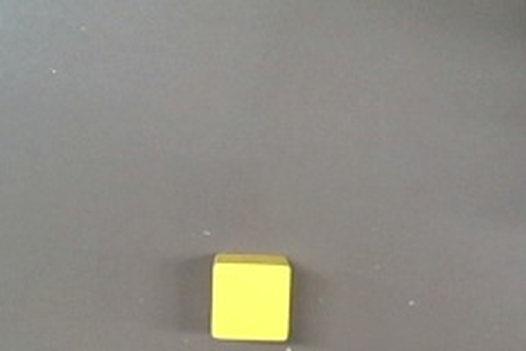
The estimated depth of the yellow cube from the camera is 543 mm.
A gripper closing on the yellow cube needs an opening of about 49 mm.
